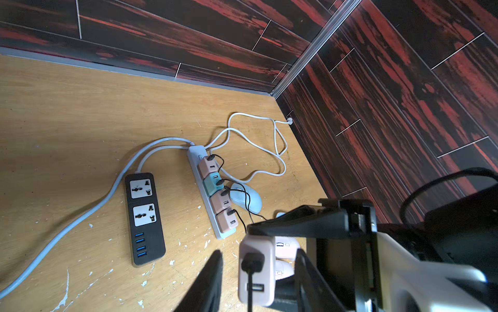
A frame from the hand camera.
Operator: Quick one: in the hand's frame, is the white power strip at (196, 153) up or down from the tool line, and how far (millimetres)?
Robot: 109 mm down
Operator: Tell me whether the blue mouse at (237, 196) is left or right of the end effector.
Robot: left
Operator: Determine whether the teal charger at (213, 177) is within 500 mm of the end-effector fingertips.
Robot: yes
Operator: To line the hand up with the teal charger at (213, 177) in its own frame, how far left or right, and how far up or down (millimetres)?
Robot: 96 mm left / 134 mm down
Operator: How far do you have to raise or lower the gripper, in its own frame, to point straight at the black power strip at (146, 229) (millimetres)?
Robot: 166 mm down
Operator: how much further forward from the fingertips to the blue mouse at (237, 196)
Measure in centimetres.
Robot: approx. 31.1 cm
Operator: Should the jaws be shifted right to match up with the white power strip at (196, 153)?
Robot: no
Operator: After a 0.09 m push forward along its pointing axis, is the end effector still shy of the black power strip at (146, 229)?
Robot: yes
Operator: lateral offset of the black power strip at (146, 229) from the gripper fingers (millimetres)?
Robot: 200 mm left
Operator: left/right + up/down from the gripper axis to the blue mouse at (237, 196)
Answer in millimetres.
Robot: 46 mm left / 209 mm down
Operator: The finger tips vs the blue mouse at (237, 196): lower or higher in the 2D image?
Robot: lower
